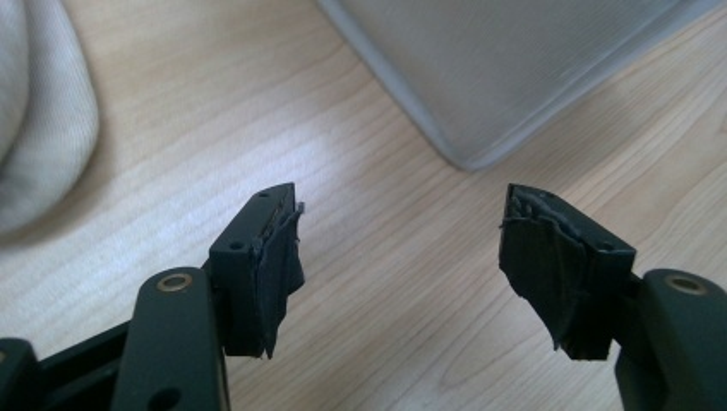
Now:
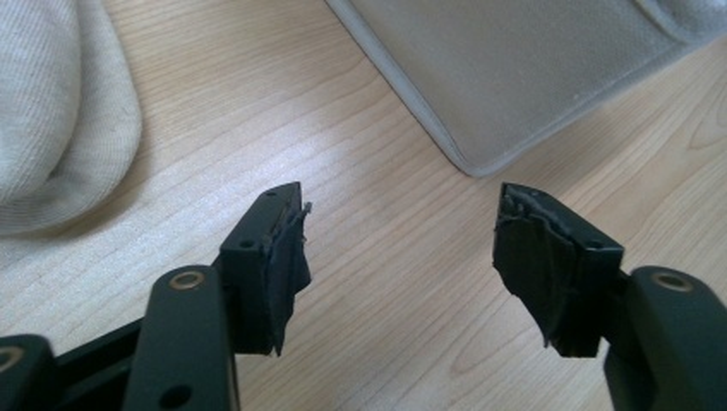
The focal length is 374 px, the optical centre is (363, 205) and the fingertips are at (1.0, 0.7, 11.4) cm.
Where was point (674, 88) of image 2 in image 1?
[704, 63]
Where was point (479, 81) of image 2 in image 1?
[458, 62]
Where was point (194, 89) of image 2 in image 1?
[160, 85]
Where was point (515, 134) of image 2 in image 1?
[503, 120]
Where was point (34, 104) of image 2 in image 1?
out of view
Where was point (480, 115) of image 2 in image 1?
[464, 101]
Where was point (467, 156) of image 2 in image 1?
[456, 148]
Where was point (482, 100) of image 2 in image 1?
[464, 84]
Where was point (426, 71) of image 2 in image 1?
[405, 54]
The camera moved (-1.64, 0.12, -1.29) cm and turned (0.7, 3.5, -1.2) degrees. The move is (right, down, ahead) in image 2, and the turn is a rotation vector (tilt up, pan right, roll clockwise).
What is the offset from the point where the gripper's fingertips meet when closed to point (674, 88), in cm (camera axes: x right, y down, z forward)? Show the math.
In image 1: (704, 63)
Lens distortion: small
Without the rotation = (704, 63) rotated by (-0.7, -3.5, 1.2) degrees = (666, 82)
Parallax in x = 666 - 674 = -8 px, too small to triangulate
Depth by eye ≈ 22.1 cm
Right of the camera ≈ 18.6 cm
Down from the camera ≈ -7.1 cm
From the fingertips = (right, down, depth) - fingertips = (18.6, -7.1, 22.1) - (1.0, 0.7, 11.4) = (17.6, -7.8, 10.7) cm
Between the fingers? no
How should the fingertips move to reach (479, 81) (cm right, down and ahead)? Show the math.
In image 1: (458, 62)
Lens distortion: small
Without the rotation = (458, 62) rotated by (-0.7, -3.5, 1.2) degrees = (437, 71)
Parallax in x = 437 - 479 = -42 px
Pixels from centre = 437 - 363 = 74 px
Depth = (focal length * move right - pixels from centre * move ahead) / parallax = (374 * (-1.64) - 74 * (-1.29)) / (-42) = (-613.36 - (-95.46)) / (-42) = -517.9 / (-42) = 12.3 cm
Right of the camera = (x - centre x) * depth / focal length = (479 - 363) * 12.3 / 374 = 3.8 cm
Down from the camera = (y - centre y) * depth / focal length = (81 - 205) * 12.3 / 374 = -4.1 cm
From the fingertips = (right, down, depth) - fingertips = (3.8, -4.1, 12.3) - (1.0, 0.7, 11.4) = (2.8, -4.8, 0.9) cm
Between the fingers? no
